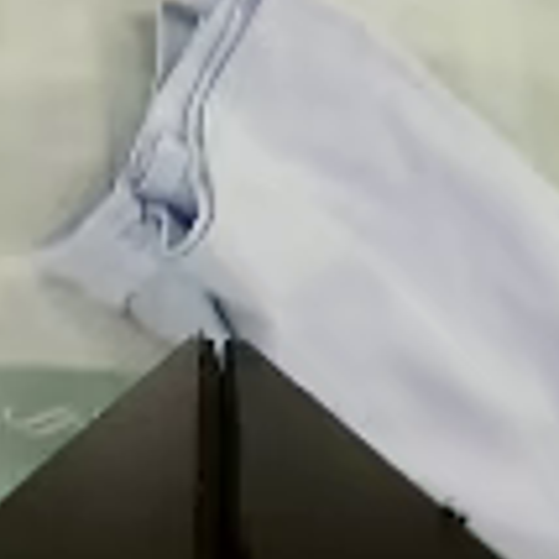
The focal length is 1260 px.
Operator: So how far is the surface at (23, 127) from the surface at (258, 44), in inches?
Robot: About 4.7 inches, straight-line.
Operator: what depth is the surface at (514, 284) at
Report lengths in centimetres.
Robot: 57.8 centimetres from the camera.
